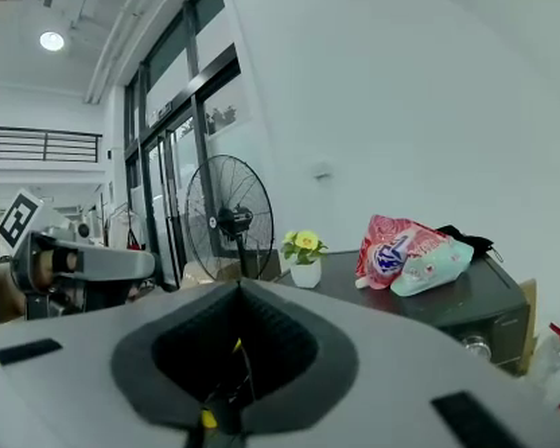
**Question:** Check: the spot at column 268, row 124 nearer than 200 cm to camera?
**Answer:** Yes

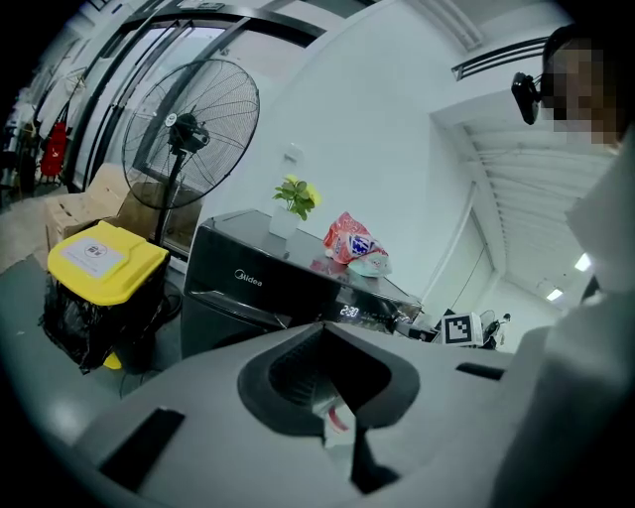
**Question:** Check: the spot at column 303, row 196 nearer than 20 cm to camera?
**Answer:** No

